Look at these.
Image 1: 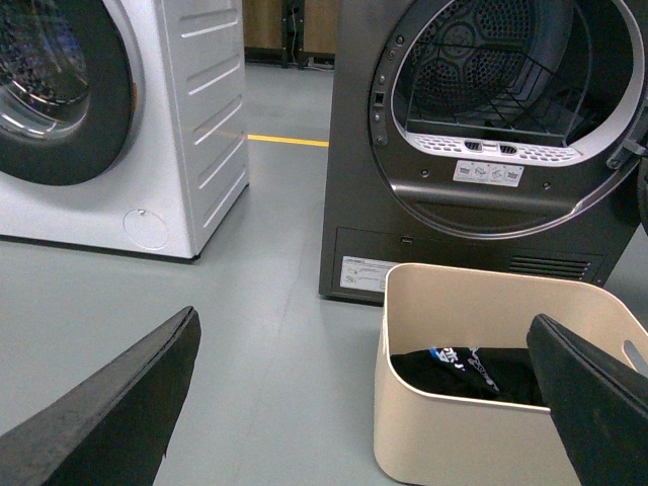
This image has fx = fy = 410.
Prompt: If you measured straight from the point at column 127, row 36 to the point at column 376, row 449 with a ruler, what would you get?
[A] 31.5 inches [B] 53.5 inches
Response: A

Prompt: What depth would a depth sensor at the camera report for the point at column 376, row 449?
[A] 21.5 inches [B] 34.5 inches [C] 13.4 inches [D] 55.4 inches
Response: A

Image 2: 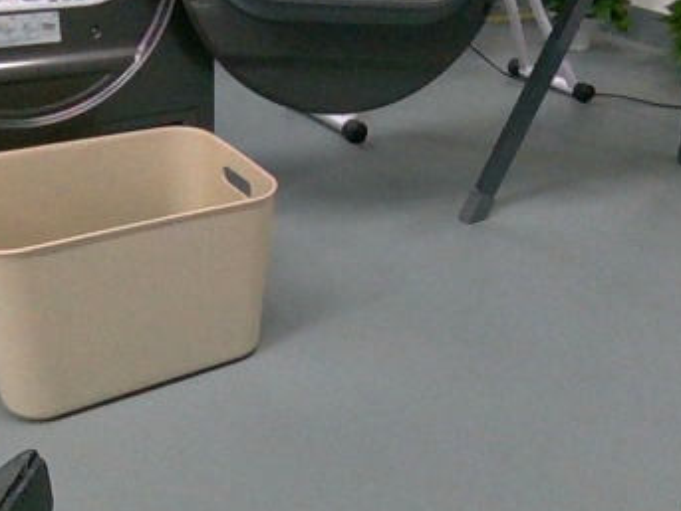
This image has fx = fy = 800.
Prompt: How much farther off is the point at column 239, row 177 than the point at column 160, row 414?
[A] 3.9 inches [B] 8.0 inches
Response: B

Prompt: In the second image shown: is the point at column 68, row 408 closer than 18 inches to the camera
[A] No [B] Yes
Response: A

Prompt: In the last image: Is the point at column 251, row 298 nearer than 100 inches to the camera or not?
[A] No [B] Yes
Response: B

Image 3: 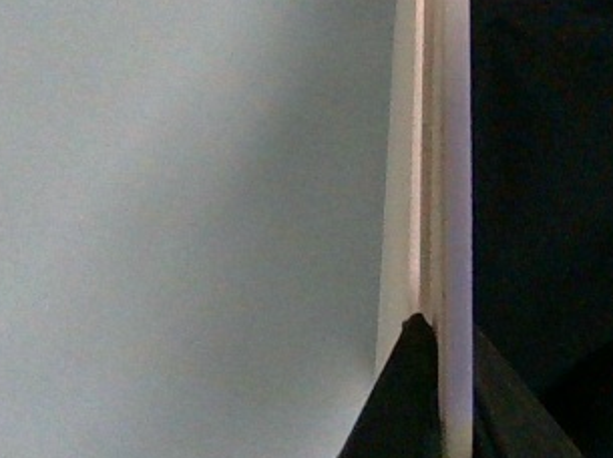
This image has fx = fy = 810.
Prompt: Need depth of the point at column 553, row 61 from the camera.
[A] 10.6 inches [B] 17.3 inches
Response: A

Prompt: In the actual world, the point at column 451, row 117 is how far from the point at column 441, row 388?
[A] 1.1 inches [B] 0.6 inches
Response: A

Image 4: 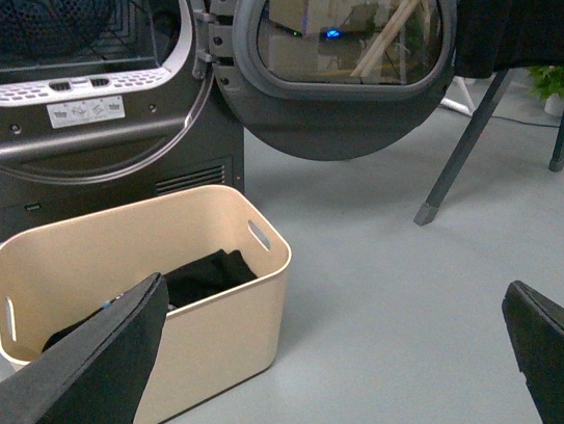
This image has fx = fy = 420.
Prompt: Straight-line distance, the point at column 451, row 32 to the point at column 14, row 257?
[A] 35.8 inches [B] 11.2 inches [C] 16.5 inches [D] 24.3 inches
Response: A

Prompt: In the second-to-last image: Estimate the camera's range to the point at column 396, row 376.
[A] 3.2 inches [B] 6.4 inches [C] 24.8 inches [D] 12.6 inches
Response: A

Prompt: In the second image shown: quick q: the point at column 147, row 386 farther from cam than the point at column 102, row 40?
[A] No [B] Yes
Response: A

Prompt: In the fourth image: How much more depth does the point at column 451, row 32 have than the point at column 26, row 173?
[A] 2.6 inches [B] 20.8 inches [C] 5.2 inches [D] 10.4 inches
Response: C

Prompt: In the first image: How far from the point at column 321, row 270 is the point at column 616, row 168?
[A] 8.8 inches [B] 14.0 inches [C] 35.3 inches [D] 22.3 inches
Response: D

